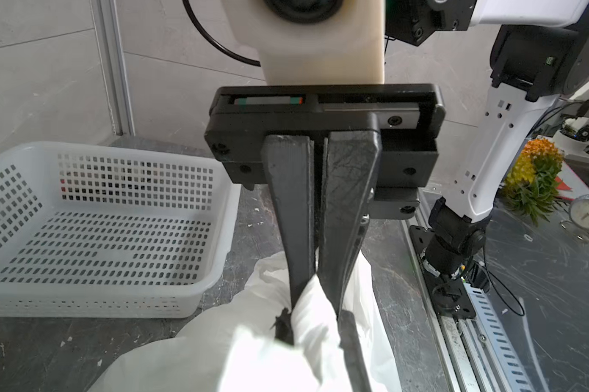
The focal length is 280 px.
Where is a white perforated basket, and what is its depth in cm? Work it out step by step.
Position in the image: (71, 230)
Edges: (73, 316), (74, 144)
Size in pixels = √((74 - 73)² + (316 - 144)²) = 172 px
Actual size ≈ 26.0 cm
Depth = focal length × actual size / size in pixels = 280 × 26.0 / 172 = 42.3 cm
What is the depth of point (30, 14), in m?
0.498
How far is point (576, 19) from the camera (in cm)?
29.2
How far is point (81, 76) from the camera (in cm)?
63.1
